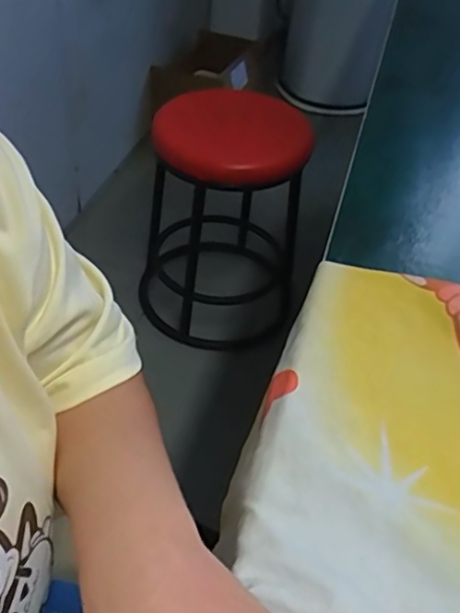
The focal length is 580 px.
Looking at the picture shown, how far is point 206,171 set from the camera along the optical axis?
3.656 feet

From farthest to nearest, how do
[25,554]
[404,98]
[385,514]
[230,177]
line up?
[230,177] → [404,98] → [385,514] → [25,554]

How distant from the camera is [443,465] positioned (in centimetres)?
31.8

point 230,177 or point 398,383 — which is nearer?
point 398,383

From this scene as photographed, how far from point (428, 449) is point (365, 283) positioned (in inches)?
5.40

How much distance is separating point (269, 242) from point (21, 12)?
2.736ft

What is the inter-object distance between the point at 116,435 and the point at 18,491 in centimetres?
5.5

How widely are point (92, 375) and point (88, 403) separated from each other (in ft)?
0.06

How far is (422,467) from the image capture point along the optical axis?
0.31m

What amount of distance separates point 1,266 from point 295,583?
0.19 meters

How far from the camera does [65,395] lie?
0.31m

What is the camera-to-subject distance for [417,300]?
0.41 m

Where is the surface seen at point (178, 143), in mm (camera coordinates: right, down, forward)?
(-110, -346, 1225)

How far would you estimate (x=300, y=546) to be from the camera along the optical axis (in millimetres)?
275

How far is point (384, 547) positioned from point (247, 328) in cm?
112.1

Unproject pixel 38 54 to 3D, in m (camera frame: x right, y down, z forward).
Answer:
(-0.483, -0.634, 1.434)

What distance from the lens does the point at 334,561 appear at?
0.27 metres

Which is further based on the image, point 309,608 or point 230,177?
point 230,177

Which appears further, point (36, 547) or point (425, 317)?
point (425, 317)

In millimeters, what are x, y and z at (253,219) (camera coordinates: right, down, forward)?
(60, -230, 1544)

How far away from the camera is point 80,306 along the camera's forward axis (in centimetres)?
31.2

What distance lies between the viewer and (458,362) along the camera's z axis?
0.38m

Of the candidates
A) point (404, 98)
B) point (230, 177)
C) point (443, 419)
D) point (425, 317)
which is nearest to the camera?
point (443, 419)
